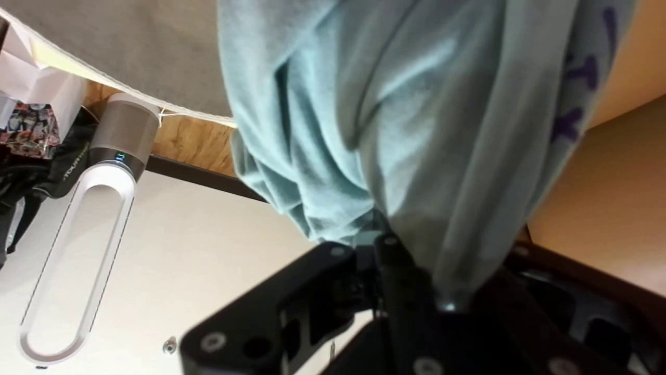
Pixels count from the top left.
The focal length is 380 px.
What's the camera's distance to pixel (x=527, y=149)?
4.0 inches.
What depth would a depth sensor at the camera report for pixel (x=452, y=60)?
4.4 inches.
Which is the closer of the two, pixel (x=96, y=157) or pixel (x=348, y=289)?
Pixel (x=348, y=289).
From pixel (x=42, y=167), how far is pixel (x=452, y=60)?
70.7 inches.
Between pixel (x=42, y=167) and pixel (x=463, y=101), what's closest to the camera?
Pixel (x=463, y=101).
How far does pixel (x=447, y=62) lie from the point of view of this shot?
4.4 inches.
